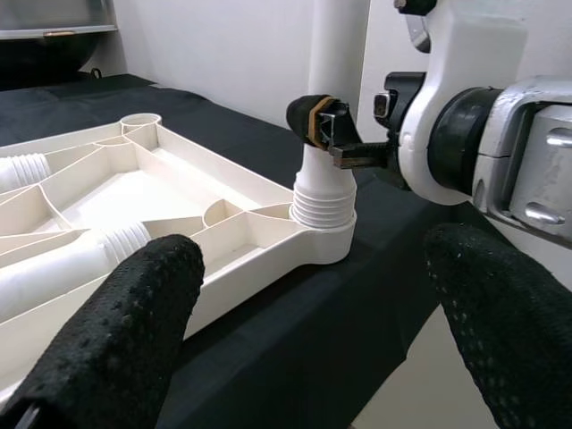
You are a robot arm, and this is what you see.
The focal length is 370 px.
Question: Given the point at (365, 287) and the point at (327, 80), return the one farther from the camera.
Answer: The point at (365, 287)

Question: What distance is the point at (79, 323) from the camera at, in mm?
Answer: Roughly 60 mm

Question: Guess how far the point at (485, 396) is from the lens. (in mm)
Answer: Roughly 72 mm

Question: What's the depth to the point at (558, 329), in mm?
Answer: Roughly 59 mm

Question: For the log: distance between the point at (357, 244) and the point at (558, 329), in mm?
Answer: Roughly 224 mm

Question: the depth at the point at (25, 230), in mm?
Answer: Roughly 282 mm

